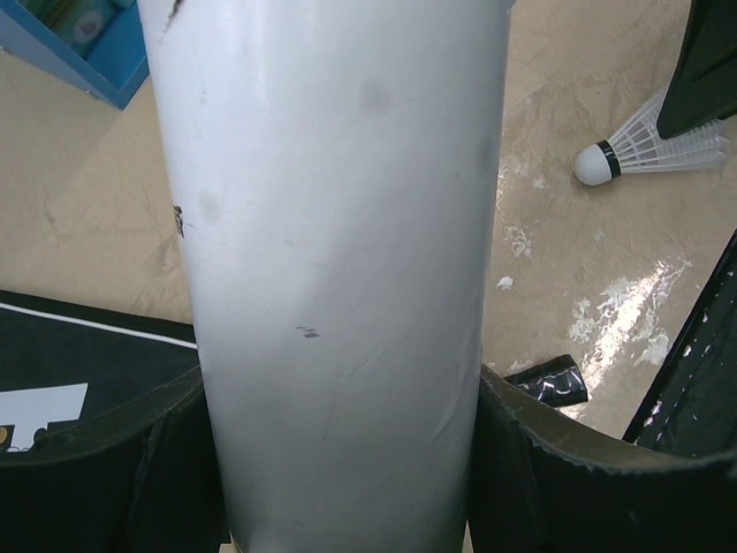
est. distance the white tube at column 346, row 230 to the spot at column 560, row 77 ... 337 mm
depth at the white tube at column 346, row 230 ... 66 mm
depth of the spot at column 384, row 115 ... 62 mm
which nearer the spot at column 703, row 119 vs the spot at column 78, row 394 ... the spot at column 703, row 119
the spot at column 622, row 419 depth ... 273 mm
